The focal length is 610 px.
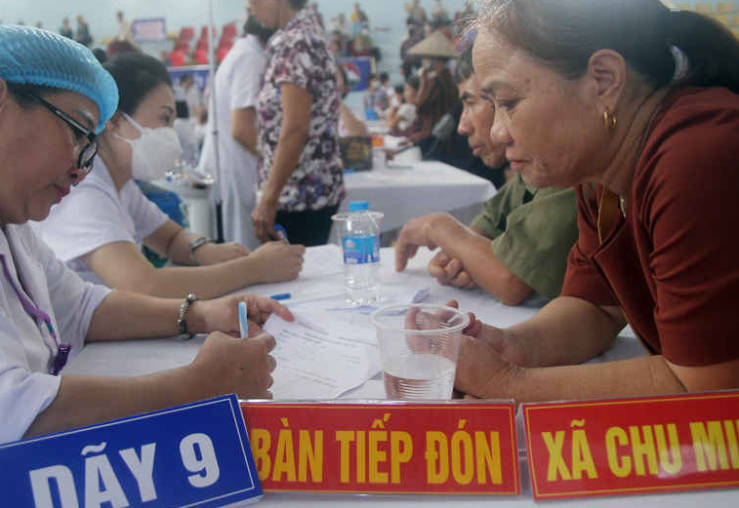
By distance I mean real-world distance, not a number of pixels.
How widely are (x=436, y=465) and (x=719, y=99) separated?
0.60m

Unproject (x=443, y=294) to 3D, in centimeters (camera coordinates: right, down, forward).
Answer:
(18, 10, 155)

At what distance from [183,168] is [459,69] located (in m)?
1.71

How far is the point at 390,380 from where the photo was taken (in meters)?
0.90

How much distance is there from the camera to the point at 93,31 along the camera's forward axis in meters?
11.9

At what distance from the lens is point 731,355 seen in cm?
79

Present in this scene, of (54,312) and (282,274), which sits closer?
(54,312)

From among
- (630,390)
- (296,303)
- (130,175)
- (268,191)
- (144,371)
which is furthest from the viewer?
(268,191)

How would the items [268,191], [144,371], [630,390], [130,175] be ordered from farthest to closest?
[268,191], [130,175], [144,371], [630,390]

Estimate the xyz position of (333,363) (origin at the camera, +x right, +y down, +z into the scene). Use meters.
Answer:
(-0.07, 0.20, 1.10)

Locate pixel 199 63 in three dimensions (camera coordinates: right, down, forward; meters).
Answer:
(-3.32, -3.72, 11.74)

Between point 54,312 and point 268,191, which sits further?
point 268,191

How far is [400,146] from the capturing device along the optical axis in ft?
15.7

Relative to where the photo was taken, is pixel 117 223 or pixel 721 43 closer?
pixel 721 43

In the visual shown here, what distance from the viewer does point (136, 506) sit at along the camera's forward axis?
25.1 inches

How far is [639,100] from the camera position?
952 millimetres

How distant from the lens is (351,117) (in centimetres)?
505

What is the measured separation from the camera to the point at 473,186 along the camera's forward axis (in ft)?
10.4

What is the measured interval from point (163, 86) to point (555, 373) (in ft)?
5.02

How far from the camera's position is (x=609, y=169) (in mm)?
1010

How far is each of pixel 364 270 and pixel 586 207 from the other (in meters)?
0.58

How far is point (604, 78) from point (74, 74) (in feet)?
2.77

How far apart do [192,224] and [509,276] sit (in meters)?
2.07
